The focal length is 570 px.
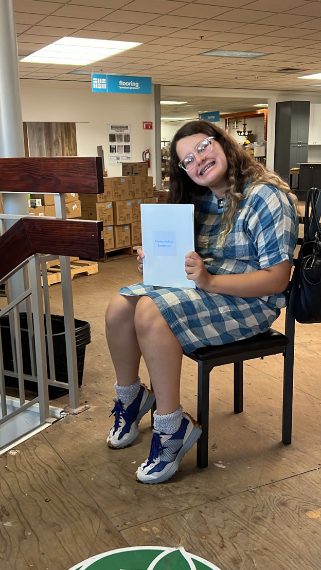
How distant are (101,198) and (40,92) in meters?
4.23

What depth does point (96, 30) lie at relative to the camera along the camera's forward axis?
250 inches

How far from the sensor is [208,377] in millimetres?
1812

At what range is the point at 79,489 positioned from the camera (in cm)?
179

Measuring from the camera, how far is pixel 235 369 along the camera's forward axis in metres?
2.32

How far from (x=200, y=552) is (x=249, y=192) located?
1111 millimetres

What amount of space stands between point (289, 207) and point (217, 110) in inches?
703

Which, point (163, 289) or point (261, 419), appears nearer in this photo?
point (163, 289)

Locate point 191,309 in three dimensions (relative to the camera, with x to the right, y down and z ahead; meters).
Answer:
(0.10, 0.08, 1.80)

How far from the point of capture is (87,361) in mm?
3147

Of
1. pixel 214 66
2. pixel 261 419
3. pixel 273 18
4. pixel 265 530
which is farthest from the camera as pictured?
pixel 214 66

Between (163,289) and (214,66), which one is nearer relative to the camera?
(163,289)

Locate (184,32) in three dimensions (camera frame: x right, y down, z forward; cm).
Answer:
(27, -281, 652)

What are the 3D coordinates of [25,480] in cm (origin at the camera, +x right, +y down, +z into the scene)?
(-45, 65, 185)

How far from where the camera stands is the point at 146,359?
5.87 ft

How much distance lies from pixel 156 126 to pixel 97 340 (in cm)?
902

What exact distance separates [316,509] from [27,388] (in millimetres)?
1612

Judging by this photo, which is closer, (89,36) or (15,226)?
(15,226)

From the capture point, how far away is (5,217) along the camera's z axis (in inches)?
92.6

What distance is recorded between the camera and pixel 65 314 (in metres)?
2.32

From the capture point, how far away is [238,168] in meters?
1.94

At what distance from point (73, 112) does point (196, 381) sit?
9155mm

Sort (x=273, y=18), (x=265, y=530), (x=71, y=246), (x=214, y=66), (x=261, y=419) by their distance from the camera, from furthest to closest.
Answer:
(x=214, y=66), (x=273, y=18), (x=261, y=419), (x=71, y=246), (x=265, y=530)
